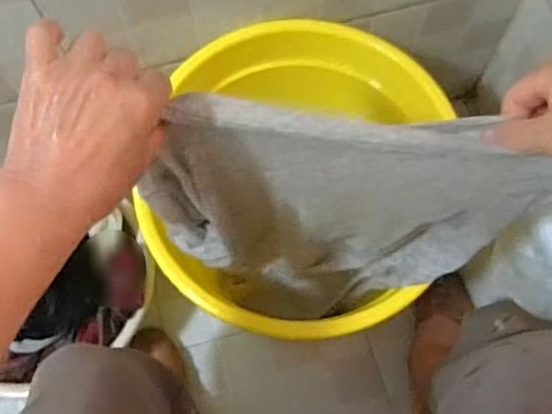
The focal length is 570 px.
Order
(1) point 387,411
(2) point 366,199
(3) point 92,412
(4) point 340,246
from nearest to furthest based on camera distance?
(3) point 92,412 → (2) point 366,199 → (4) point 340,246 → (1) point 387,411

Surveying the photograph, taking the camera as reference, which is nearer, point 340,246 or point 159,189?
point 159,189

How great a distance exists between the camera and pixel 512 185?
0.408m

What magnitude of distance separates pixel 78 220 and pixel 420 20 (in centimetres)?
60.0

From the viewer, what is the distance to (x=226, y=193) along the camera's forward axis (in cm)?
50.9

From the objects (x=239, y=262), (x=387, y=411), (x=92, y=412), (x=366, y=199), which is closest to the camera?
(x=92, y=412)

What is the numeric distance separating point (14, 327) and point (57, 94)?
0.130 m

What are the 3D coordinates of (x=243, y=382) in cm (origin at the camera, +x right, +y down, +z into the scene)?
(-4.9, 26.1, 85.3)

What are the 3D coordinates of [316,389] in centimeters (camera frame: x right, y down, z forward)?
(6.1, 27.4, 85.7)

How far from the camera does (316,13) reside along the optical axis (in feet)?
2.273

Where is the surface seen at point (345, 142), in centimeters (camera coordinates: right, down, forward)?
(4.7, -4.4, 38.7)

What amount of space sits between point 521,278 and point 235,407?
44.4 cm

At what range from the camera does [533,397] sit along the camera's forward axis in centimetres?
42.1

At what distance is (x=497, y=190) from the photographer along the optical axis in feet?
1.375

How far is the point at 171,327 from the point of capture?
0.913m

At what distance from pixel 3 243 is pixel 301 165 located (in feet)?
0.717

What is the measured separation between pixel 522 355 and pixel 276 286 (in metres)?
0.319

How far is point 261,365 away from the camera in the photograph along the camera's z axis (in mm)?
862

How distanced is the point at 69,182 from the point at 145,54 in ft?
1.324

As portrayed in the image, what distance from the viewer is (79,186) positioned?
1.055ft

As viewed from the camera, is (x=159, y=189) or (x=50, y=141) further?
(x=159, y=189)

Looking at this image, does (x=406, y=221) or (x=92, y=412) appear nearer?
(x=92, y=412)

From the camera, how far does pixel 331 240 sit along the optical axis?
550 mm
